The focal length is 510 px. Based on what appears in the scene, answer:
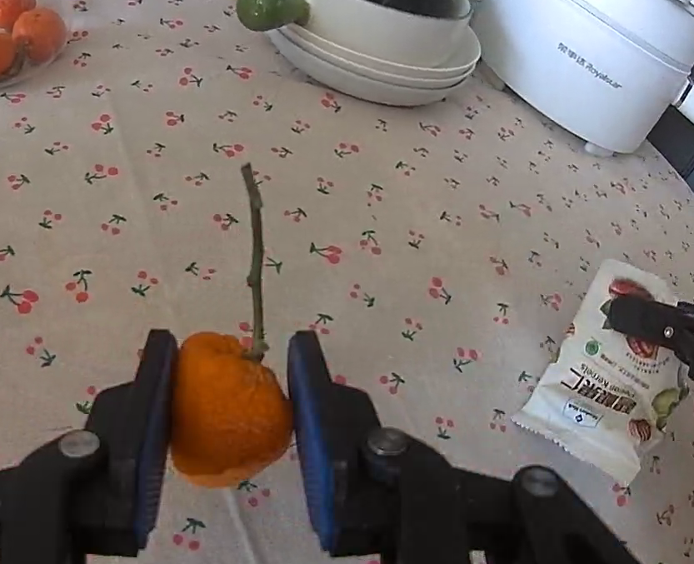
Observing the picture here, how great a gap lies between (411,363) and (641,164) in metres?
0.391

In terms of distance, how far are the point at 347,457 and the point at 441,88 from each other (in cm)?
31.2

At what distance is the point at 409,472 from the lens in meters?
0.077

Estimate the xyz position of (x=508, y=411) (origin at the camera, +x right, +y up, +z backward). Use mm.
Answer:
(84, -66, -248)

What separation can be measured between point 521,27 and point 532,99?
0.207ft

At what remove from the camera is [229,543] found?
173mm

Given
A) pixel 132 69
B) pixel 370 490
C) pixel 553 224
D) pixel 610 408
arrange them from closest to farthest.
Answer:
pixel 370 490 → pixel 610 408 → pixel 132 69 → pixel 553 224

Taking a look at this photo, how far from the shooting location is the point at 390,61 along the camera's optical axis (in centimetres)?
31.1

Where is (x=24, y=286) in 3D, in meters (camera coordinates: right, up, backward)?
(-0.142, -0.005, -0.196)

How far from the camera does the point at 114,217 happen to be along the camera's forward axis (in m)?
0.233

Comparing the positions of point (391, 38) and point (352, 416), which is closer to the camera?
point (352, 416)

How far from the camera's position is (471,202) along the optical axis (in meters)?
0.320

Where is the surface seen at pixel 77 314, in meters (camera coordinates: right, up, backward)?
(-0.115, -0.016, -0.199)

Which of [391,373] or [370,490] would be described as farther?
[391,373]

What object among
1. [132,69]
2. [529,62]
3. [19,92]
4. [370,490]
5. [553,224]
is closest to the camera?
[370,490]

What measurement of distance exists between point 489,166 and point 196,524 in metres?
0.297

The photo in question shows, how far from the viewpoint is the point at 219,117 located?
29.9 centimetres

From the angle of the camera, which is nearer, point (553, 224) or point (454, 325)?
point (454, 325)

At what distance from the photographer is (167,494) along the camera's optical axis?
0.573 feet

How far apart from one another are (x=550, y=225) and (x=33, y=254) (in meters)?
0.318

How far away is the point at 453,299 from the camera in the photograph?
27.8cm

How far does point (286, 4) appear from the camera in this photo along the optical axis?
27.8cm

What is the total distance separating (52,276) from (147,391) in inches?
5.91
